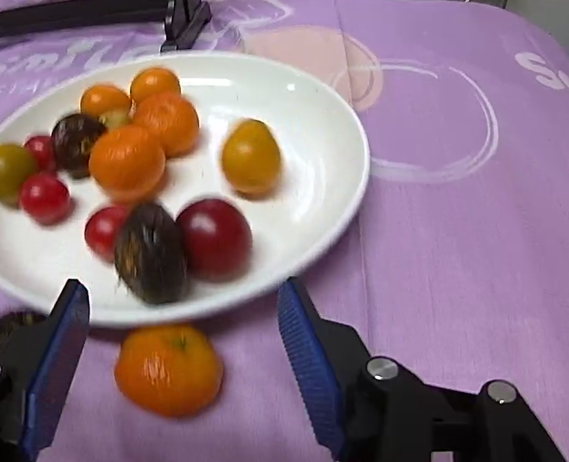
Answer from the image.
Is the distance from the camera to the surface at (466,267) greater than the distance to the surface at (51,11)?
no
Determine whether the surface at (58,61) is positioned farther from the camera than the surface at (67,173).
yes
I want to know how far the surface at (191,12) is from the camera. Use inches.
16.0 in
